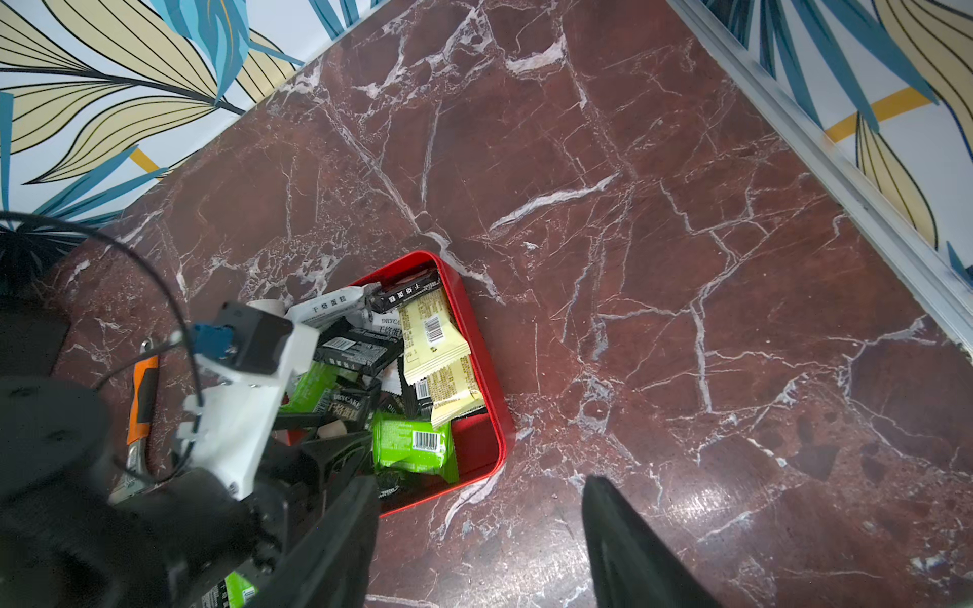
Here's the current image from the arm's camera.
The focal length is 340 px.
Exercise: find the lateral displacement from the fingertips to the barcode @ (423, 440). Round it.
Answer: Best guess: 2 inches left.
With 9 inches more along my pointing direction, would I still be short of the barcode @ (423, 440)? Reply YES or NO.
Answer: NO
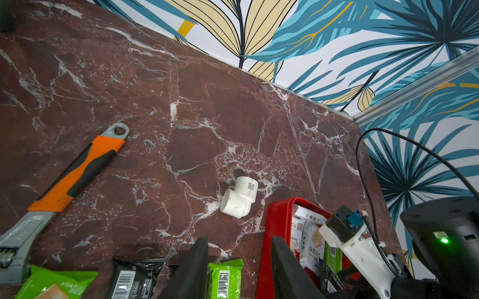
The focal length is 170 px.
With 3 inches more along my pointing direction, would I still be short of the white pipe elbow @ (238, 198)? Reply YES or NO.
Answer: YES
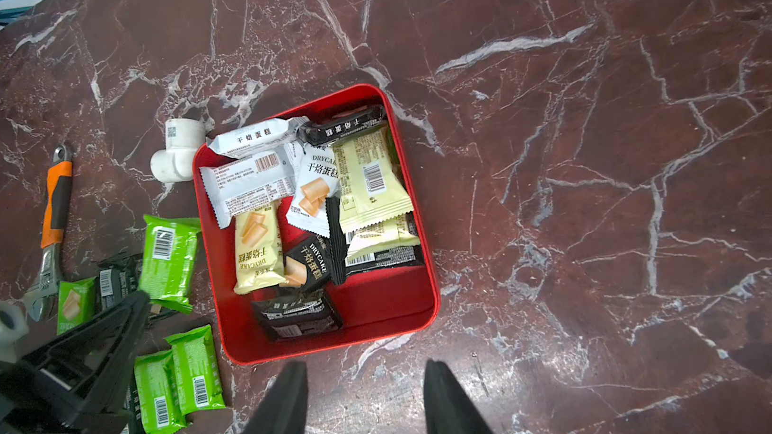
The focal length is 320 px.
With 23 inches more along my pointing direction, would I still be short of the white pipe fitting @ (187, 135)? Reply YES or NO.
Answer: NO
